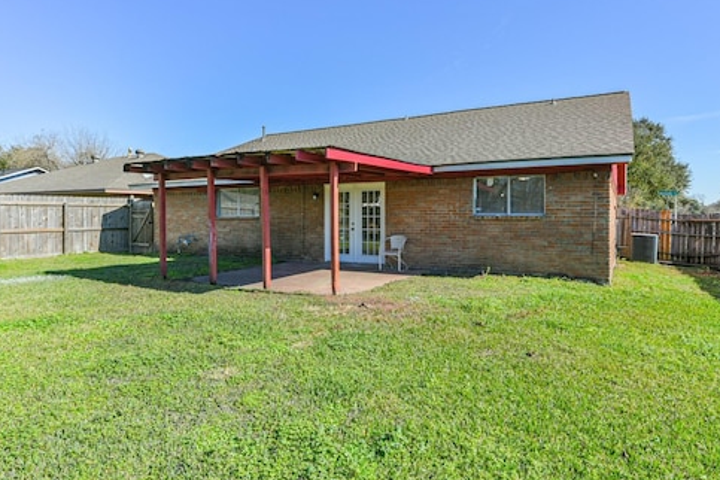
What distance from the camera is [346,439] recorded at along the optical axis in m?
2.97

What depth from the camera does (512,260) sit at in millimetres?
9728

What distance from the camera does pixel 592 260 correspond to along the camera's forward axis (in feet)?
29.0

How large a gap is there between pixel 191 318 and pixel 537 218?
747 centimetres

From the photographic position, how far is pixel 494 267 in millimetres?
9945

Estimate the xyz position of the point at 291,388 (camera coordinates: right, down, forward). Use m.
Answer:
(-0.59, 1.31, 3.82)

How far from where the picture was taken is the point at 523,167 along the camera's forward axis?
888cm

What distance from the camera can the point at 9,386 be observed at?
4039 mm

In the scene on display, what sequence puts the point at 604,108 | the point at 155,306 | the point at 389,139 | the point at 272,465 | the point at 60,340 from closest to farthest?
the point at 272,465 < the point at 60,340 < the point at 155,306 < the point at 604,108 < the point at 389,139

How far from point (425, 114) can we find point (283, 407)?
13.1 meters

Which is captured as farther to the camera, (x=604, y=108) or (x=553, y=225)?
(x=604, y=108)

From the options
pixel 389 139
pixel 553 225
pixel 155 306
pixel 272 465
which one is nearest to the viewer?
pixel 272 465

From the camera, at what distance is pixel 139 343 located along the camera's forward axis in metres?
5.17

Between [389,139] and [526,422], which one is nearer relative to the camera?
[526,422]

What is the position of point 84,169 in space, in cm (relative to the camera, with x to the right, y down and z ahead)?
(-1595, -421, 2485)

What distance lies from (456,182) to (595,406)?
751cm

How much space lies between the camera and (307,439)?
2.99 meters

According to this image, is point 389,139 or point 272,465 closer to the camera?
point 272,465

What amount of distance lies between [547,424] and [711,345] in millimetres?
3219

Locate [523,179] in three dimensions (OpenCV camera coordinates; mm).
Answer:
(3933, -1455, 9546)

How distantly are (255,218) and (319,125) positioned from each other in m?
5.24

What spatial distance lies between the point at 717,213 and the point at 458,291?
1030 cm

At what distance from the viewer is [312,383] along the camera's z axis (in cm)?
389
